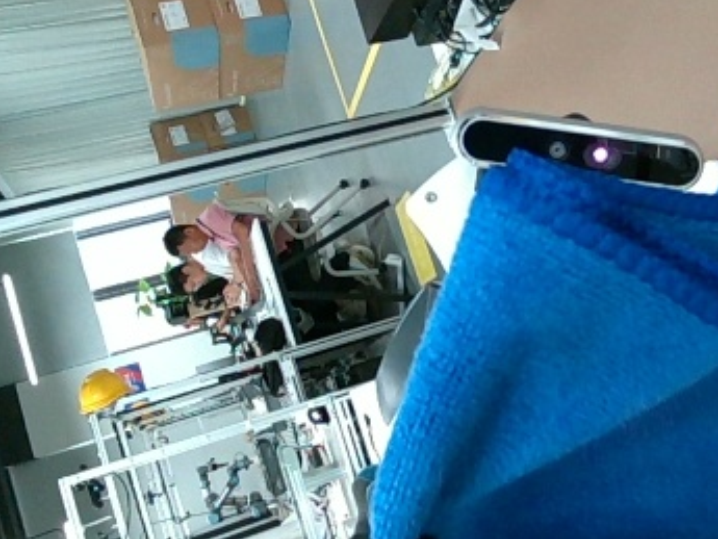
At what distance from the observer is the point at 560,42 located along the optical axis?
3.074 feet

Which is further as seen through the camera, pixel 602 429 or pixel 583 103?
pixel 583 103

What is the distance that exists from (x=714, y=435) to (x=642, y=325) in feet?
0.12

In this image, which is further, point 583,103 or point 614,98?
point 583,103

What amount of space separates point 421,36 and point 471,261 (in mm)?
1121

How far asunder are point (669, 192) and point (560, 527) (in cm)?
7.1

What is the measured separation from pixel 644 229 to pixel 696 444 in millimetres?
52

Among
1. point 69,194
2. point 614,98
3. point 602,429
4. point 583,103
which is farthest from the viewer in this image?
point 69,194

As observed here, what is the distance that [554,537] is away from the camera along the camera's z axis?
0.16 metres

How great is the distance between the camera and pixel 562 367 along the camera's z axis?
15.1cm

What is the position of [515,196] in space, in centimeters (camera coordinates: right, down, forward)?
(2.9, -1.3, 14.5)

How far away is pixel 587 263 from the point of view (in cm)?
14.4

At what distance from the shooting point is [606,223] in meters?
0.15

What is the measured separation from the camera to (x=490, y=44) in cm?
108.0

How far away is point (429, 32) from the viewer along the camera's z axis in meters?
1.18

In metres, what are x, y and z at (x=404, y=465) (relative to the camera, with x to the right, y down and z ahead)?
(0.009, 0.036, 0.146)

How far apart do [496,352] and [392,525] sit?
0.120ft

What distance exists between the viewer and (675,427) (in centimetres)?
16.4

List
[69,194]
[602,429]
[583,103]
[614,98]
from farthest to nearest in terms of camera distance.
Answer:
1. [69,194]
2. [583,103]
3. [614,98]
4. [602,429]

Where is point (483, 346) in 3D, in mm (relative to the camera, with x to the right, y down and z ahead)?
(23, 14, 147)

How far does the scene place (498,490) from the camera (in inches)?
6.20

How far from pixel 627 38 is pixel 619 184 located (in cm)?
73.0
